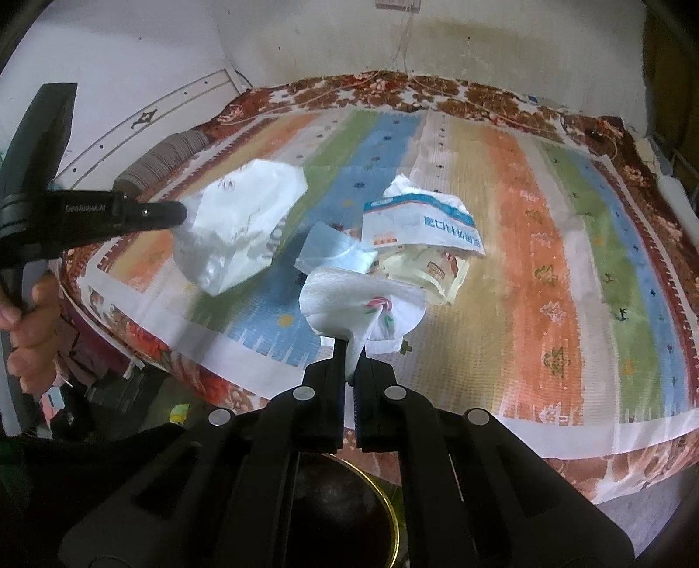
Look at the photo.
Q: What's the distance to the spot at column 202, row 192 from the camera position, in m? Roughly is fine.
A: 0.17
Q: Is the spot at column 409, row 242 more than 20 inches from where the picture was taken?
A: Nope
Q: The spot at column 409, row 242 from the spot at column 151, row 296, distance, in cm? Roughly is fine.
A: 41
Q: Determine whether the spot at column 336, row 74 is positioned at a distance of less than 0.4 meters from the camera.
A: Nope
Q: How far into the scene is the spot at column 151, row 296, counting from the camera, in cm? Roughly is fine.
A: 36
